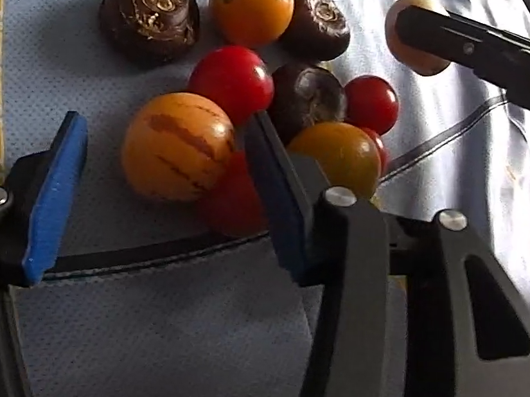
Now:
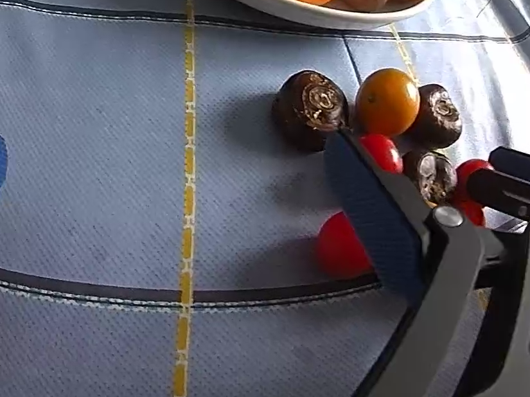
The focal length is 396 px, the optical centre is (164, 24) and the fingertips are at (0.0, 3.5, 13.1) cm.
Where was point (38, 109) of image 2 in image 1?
out of view
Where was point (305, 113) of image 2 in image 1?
[136, 18]
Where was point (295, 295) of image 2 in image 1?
[145, 257]
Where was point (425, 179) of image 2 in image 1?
[306, 102]
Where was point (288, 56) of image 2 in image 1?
out of view
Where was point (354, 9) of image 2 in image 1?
out of view
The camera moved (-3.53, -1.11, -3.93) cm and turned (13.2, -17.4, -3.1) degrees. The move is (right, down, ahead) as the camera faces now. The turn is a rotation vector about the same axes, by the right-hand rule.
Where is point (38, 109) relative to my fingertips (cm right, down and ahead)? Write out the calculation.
In image 1: out of view, so can't triangulate
Depth ~ 19.5 cm
Right of the camera ~ -6.6 cm
Down from the camera ~ 4.4 cm
Offset = (right, down, depth) - fingertips = (-6.6, 4.4, 19.5) - (0.0, 3.5, 13.1) = (-6.6, 0.9, 6.4) cm
Between the fingers? no
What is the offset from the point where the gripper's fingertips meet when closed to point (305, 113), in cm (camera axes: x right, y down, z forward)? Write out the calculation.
In image 1: (136, 18)
Lens distortion: too large to triangulate
Depth ~ 18.1 cm
Right of the camera ~ 6.8 cm
Down from the camera ~ 4.3 cm
Offset = (right, down, depth) - fingertips = (6.8, 4.3, 18.1) - (0.0, 3.5, 13.1) = (6.8, 0.8, 5.0) cm
Between the fingers? no
